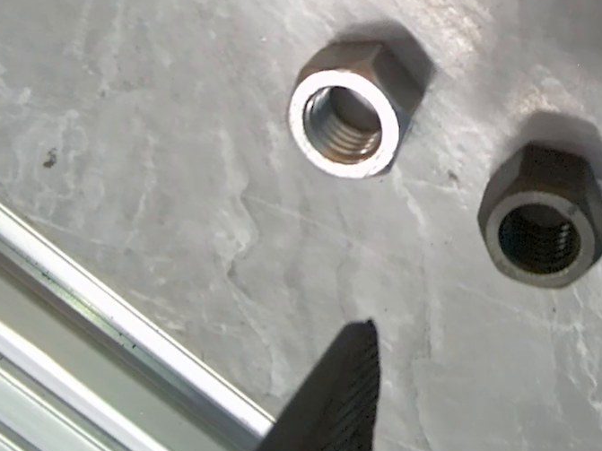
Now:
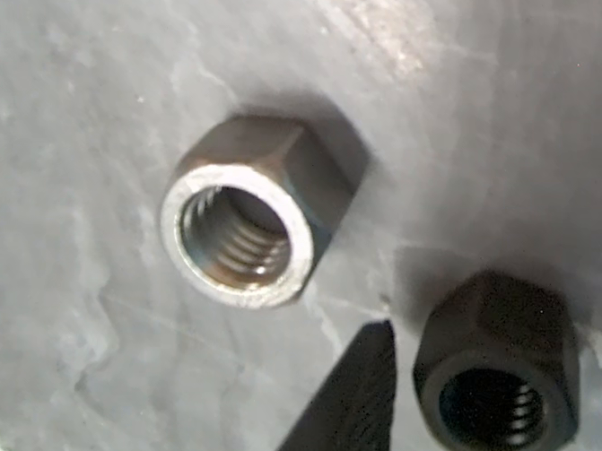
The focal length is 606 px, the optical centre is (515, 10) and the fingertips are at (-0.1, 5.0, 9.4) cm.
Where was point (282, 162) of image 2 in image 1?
[371, 66]
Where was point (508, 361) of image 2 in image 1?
[548, 197]
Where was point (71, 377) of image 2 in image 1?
[224, 267]
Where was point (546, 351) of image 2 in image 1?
[576, 193]
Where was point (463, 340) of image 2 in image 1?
[513, 185]
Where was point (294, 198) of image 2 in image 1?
[382, 91]
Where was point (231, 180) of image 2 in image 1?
[336, 81]
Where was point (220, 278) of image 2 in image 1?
[333, 157]
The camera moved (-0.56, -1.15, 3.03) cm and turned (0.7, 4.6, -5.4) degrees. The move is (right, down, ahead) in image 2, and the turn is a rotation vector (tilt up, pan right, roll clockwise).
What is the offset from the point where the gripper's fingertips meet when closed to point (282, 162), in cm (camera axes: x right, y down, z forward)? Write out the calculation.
In image 1: (371, 66)
Lens distortion: small
With the camera's turn undone = (371, 66) rotated by (-0.7, -4.6, 5.4) degrees = (313, 58)
Disparity in y = 58 - 162 = -104 px
Pixels from centre = 58 - 10 = 48 px
Depth = (focal length * move down - pixels from centre * move ahead) / disparity = (606 * (-1.15) - 48 * 3.03) / (-104) = (-696.9 - 145.44) / (-104) = -842.34 / (-104) = 8.1 cm
Right of the camera = (x - centre x) * depth / focal length = (282 - 515) * 8.1 / 606 = -3.1 cm
Down from the camera = (y - centre y) * depth / focal length = (162 - 10) * 8.1 / 606 = 2.0 cm
From the fingertips = (right, down, depth) - fingertips = (-3.1, 2.0, 8.1) - (-0.1, 5.0, 9.4) = (-3.0, -3.0, -1.3) cm
If I closed now, would that point be between the fingertips? no
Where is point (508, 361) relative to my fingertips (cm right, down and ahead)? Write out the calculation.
In image 1: (548, 197)
Lens distortion: small
With the camera's turn undone = (548, 197) rotated by (-0.7, -4.6, 5.4) degrees = (481, 205)
Disparity in y = 205 - 361 = -156 px
Pixels from centre = 205 - 10 = 195 px
Depth = (focal length * move down - pixels from centre * move ahead) / disparity = (606 * (-1.15) - 195 * 3.03) / (-156) = (-696.9 - 590.85) / (-156) = -1287.75 / (-156) = 8.3 cm
Right of the camera ≈ -0.1 cm
Down from the camera ≈ 4.5 cm
From the fingertips = (right, down, depth) - fingertips = (-0.1, 4.5, 8.3) - (-0.1, 5.0, 9.4) = (0.0, -0.5, -1.1) cm
If I closed now, would that point be between the fingertips? maybe
